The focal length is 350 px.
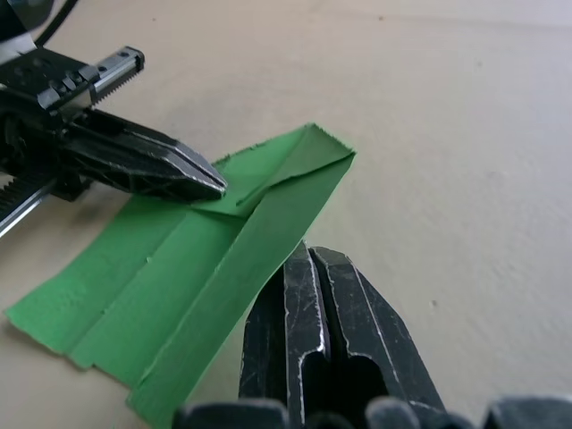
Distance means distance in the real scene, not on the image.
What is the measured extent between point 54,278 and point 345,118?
16.1 cm

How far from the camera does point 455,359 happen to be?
10.5cm

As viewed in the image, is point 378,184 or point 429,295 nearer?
point 429,295

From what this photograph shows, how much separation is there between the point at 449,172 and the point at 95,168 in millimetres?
158

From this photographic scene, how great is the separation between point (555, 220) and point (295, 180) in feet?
0.33

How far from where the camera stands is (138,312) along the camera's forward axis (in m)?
0.14

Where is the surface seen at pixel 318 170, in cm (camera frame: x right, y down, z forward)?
(1.4, -1.8, 15.1)

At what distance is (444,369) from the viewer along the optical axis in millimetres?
103

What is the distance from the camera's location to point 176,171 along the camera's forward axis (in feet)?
0.51

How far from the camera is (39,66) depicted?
146mm

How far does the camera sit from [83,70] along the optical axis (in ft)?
0.50

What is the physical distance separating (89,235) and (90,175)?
29mm

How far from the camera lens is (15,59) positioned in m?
0.15

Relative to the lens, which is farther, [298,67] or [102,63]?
[298,67]

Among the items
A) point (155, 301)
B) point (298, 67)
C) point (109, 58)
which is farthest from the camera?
point (298, 67)

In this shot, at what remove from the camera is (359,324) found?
0.06m

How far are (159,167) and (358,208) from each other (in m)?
0.09

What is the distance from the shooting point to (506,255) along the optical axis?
123 mm

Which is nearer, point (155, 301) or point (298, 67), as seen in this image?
point (155, 301)

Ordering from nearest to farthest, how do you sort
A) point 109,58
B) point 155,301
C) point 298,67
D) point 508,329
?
1. point 508,329
2. point 155,301
3. point 109,58
4. point 298,67

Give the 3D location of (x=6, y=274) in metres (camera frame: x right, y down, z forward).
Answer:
(-0.129, 0.029, 0.159)

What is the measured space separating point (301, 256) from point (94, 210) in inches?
5.54

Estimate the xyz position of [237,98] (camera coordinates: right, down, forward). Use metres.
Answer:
(-0.031, -0.073, 0.224)
